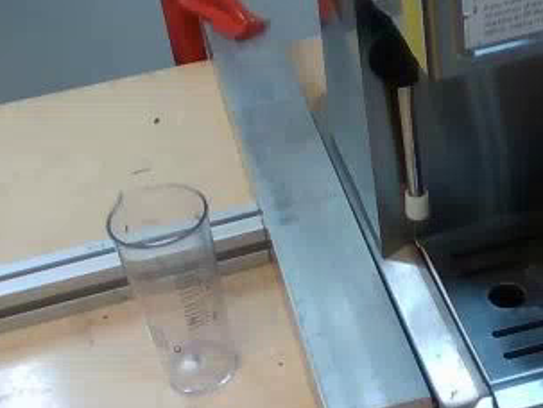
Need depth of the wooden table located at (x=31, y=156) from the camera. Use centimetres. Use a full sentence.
The wooden table located at (x=31, y=156) sits 83.0 centimetres from the camera.
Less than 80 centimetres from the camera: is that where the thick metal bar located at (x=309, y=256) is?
yep
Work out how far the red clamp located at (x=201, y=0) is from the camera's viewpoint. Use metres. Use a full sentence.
Along the camera's viewing axis, the red clamp located at (x=201, y=0) is 0.854 metres out.
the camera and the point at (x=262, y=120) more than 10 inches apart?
yep
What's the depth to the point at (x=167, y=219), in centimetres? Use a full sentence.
Seen from the camera, the point at (x=167, y=219) lies at a depth of 58.1 centimetres.
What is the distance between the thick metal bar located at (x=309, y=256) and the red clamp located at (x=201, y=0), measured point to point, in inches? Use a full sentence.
The vector from the thick metal bar located at (x=309, y=256) to the red clamp located at (x=201, y=0) has a length of 12.6 inches.
